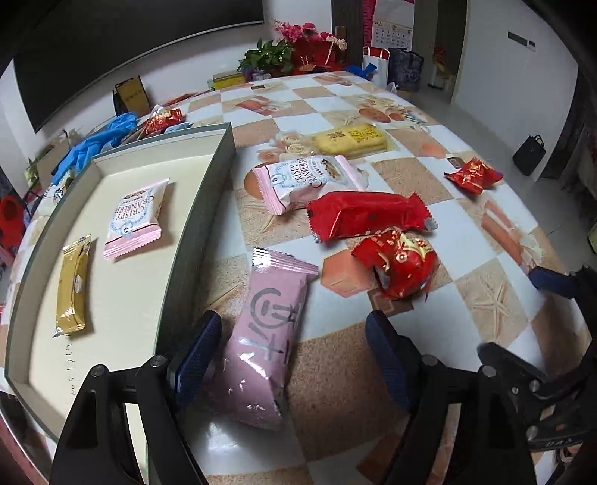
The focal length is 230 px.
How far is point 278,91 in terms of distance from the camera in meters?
0.33

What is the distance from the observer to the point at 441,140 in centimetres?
22.4

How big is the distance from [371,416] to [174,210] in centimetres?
20.1

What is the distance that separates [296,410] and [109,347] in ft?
0.42

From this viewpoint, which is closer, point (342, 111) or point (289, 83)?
point (342, 111)

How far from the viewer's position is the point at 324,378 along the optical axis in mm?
104

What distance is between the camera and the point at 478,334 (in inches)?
4.16

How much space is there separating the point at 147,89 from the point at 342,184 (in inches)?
65.24

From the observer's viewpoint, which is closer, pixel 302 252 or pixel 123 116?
pixel 302 252

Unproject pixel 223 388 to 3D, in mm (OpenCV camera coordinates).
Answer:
(-32, 62, 90)

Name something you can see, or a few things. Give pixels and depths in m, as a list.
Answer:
- pink packet (261, 335): 0.102 m

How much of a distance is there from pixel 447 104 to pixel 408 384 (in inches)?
123.03

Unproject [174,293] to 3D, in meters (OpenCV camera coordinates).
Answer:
(-0.059, 0.019, 0.102)

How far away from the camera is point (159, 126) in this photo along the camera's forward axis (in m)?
0.27

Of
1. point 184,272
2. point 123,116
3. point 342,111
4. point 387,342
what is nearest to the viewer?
point 387,342

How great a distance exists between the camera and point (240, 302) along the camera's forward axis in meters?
0.13

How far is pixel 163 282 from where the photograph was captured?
5.43 inches

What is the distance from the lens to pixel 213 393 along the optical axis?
0.09 metres
